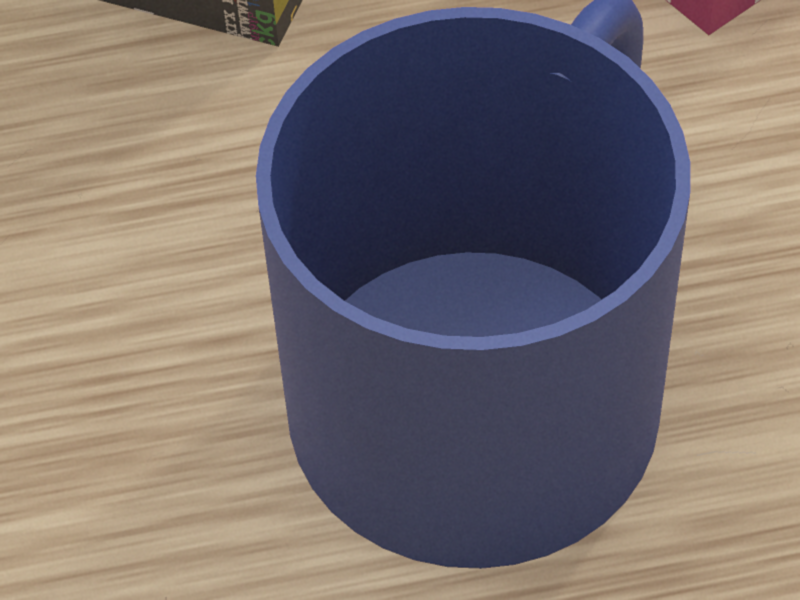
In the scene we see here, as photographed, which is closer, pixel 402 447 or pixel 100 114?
pixel 402 447

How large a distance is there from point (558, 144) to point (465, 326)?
0.184ft

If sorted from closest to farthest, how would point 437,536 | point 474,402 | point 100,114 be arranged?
point 474,402
point 437,536
point 100,114

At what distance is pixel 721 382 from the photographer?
518 mm

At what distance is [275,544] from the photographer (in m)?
0.497

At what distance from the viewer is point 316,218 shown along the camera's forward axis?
19.40 inches

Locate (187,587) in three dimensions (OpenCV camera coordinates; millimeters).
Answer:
(-48, 65, 491)

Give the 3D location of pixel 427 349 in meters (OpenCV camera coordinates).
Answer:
(0.005, 0.010, 0.419)

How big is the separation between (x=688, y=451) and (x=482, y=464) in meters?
0.074

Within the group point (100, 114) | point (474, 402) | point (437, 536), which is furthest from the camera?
point (100, 114)

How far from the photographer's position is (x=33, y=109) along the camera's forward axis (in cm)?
57.3

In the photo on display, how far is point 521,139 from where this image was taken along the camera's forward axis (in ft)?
1.633

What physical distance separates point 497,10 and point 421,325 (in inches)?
3.61

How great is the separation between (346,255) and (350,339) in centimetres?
9.0

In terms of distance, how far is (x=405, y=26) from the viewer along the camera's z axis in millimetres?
465

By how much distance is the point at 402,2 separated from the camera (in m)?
0.591

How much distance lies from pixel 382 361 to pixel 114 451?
0.108 metres

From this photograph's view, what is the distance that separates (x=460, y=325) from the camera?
525 mm

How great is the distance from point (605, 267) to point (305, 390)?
0.090m

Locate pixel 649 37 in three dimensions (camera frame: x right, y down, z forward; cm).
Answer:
(6.7, -7.1, 58.2)

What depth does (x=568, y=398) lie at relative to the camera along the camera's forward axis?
440mm

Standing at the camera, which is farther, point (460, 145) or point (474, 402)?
point (460, 145)
